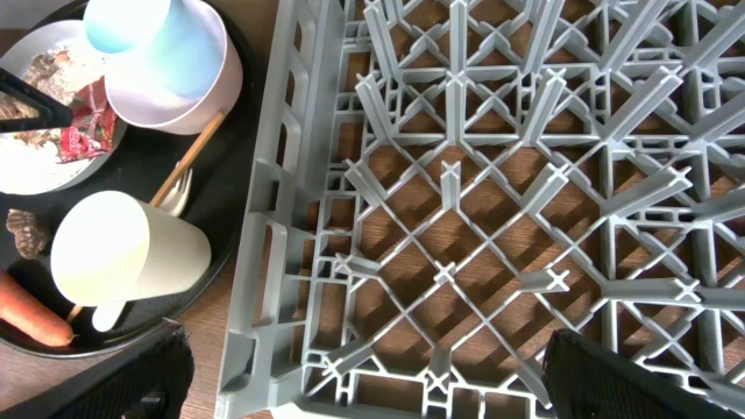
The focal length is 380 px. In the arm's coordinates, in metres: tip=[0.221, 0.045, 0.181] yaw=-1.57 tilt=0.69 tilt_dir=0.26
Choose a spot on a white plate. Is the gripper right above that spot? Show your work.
White plate: at (34, 175)
Spot straight below the gripper: (423, 316)
Gap right in the picture: about -0.387 m
Gap up in the picture: about 0.128 m
Picture right, in the arm's axes = (cos(yaw), sin(yaw)) = (cos(-1.57), sin(-1.57)) = (0.001, -1.000)
Picture up, in the arm's axes = (-sin(yaw), cos(yaw)) = (1.000, 0.001)
Move = gap right * picture right + gap up * picture up = -0.387 * (0.001, -1.000) + 0.128 * (1.000, 0.001) = (0.128, 0.387) m
Goal = tip + move = (0.221, 0.045) + (0.128, 0.387) = (0.349, 0.432) m
Length of the move = sqrt(0.128^2 + 0.387^2) = 0.408 m
Lined up (within 0.02 m)? 0.408 >= 0.02, so no
